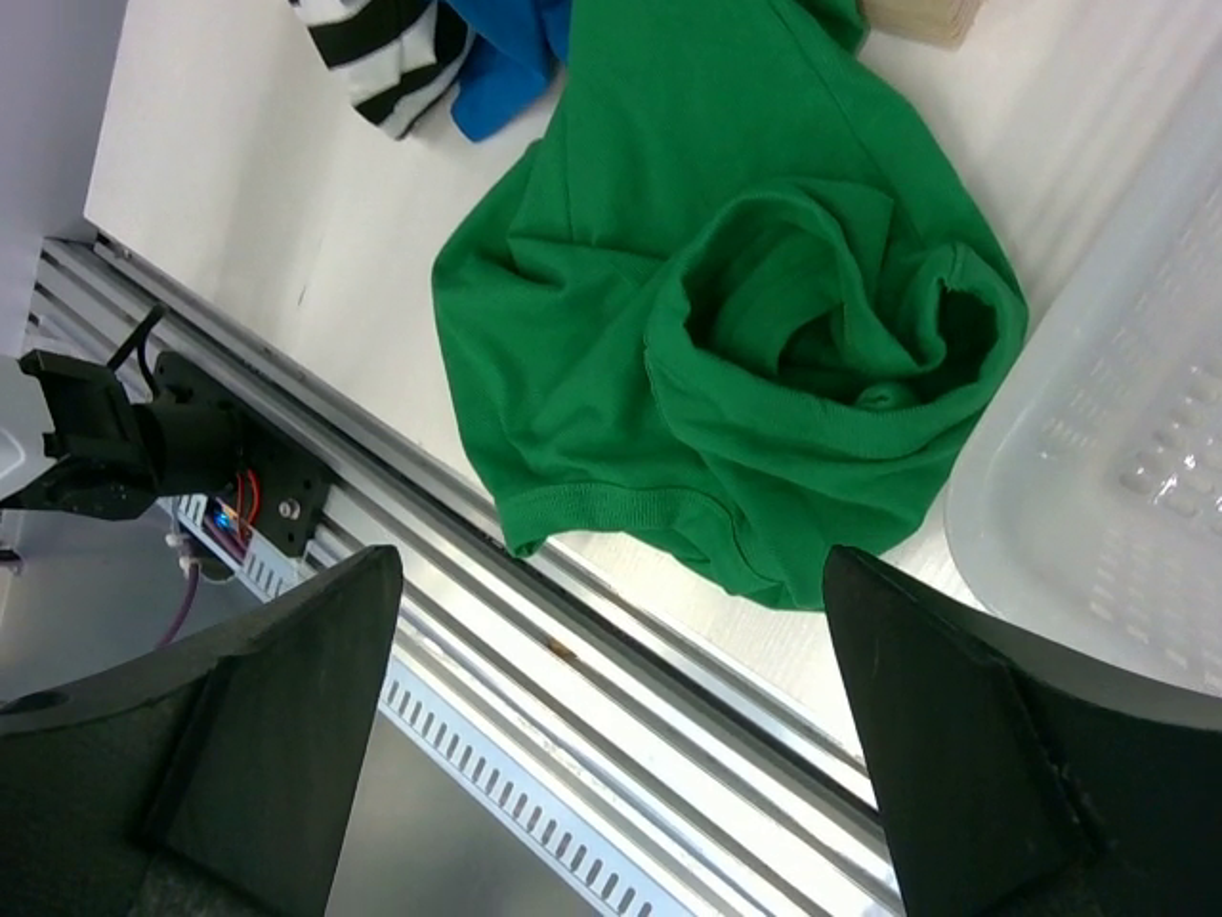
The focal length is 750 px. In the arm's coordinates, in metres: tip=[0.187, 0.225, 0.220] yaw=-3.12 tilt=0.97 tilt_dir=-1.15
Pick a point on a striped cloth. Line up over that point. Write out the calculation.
Striped cloth: at (396, 52)
Where the gripper would land: (832, 510)
Error right in the picture ≈ -0.183 m
Error up in the picture ≈ 0.212 m
Picture right, in the arm's axes = (cos(yaw), sin(yaw)) = (cos(-3.12), sin(-3.12)) = (-1.000, -0.022)
Picture up, in the arm's axes = (-sin(yaw), cos(yaw)) = (0.022, -1.000)
Move = error right * picture right + error up * picture up = -0.183 * (-1.000, -0.022) + 0.212 * (0.022, -1.000) = (0.188, -0.208) m
Target = tip + move = (0.187, 0.225) + (0.188, -0.208) = (0.375, 0.017) m
Length of the move = sqrt(0.188^2 + (-0.208)^2) = 0.280 m
Lined up before moving (within 0.02 m)? 0.280 >= 0.02, so no
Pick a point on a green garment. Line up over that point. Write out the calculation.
Green garment: at (732, 314)
Where the gripper would land: (832, 510)
Error right in the picture ≈ -0.037 m
Error up in the picture ≈ 0.081 m
Picture right, in the arm's axes = (cos(yaw), sin(yaw)) = (cos(-3.12), sin(-3.12)) = (-1.000, -0.022)
Picture up, in the arm's axes = (-sin(yaw), cos(yaw)) = (0.022, -1.000)
Move = error right * picture right + error up * picture up = -0.037 * (-1.000, -0.022) + 0.081 * (0.022, -1.000) = (0.039, -0.080) m
Target = tip + move = (0.187, 0.225) + (0.039, -0.080) = (0.226, 0.145) m
Length of the move = sqrt(0.039^2 + (-0.080)^2) = 0.089 m
Lined up before moving (within 0.02 m)? 0.089 >= 0.02, so no
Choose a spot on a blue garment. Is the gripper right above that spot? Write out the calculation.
Blue garment: at (524, 33)
Where the gripper would land: (832, 510)
Error right in the picture ≈ -0.128 m
Error up in the picture ≈ 0.216 m
Picture right, in the arm's axes = (cos(yaw), sin(yaw)) = (cos(-3.12), sin(-3.12)) = (-1.000, -0.022)
Picture up, in the arm's axes = (-sin(yaw), cos(yaw)) = (0.022, -1.000)
Move = error right * picture right + error up * picture up = -0.128 * (-1.000, -0.022) + 0.216 * (0.022, -1.000) = (0.133, -0.213) m
Target = tip + move = (0.187, 0.225) + (0.133, -0.213) = (0.320, 0.012) m
Length of the move = sqrt(0.133^2 + (-0.213)^2) = 0.251 m
Lined up (within 0.02 m)? 0.251 >= 0.02, so no
